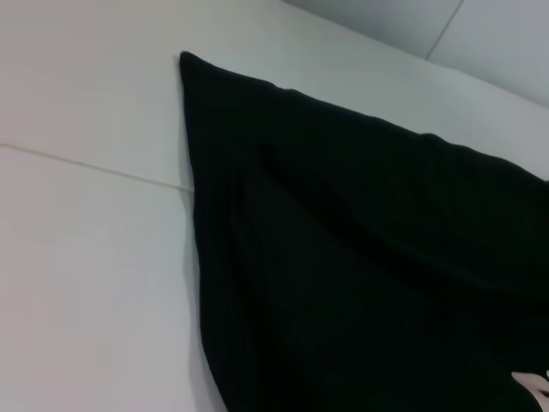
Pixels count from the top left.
Given the point at (228, 200) and the point at (132, 349), return the one closer to the camera. Answer: Between the point at (228, 200) and the point at (132, 349), the one more in the foreground is the point at (132, 349).
Given the shirt seen at (360, 257) and the point at (449, 147), return the one closer to the camera. Answer: Between the shirt seen at (360, 257) and the point at (449, 147), the one more in the foreground is the shirt seen at (360, 257).
Given the point at (339, 359) and the point at (435, 330), return the one closer to the camera. Answer: Between the point at (339, 359) and the point at (435, 330), the one more in the foreground is the point at (339, 359).
Depth reading at the point at (69, 192), in mm? Answer: Along the camera's viewing axis, the point at (69, 192) is 270 millimeters out.
What's the depth of the point at (351, 307) in this frame, in mm? Answer: The point at (351, 307) is at a depth of 288 millimeters.
distance from the shirt seen at (360, 257) to the point at (228, 200), in mm? Answer: Straight-line distance, the shirt seen at (360, 257) to the point at (228, 200): 92 millimeters.
